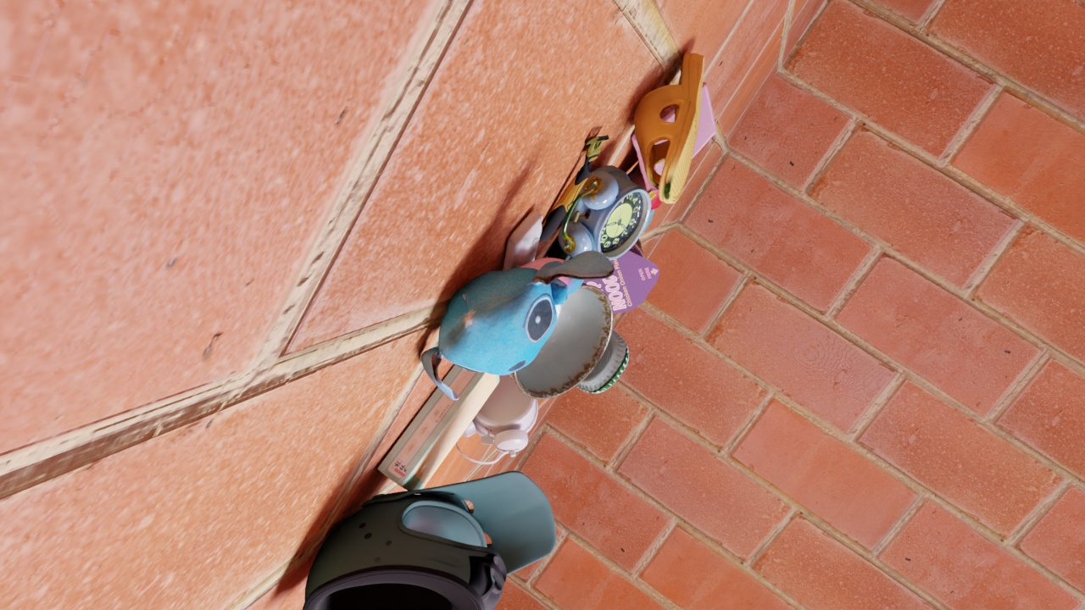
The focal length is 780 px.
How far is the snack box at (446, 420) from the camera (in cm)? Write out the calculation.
Endpoints: (481, 372), (398, 486)
Real span ≈ 18.0 cm
Span in the image = √((481 − 398)² + (486 − 372)²) = 141 px
Distance from the camera = focal length × real span / span in the image = 780 × 18.0 / 141 = 99.6 cm
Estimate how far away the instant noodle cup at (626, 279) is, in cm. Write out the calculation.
Endpoints: (609, 303), (657, 267)
Real span ≈ 10.0 cm
Span in the image = √((657 − 609)² + (303 − 267)²) = 60 px
Distance from the camera = focal length × real span / span in the image = 780 × 10.0 / 60 = 130.0 cm
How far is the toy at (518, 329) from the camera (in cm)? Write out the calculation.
Endpoints: (586, 251), (454, 400)
Real span ≈ 20.1 cm
Span in the image = √((586 − 454)² + (400 − 251)²) = 199 px
Distance from the camera = focal length × real span / span in the image = 780 × 20.1 / 199 = 78.8 cm
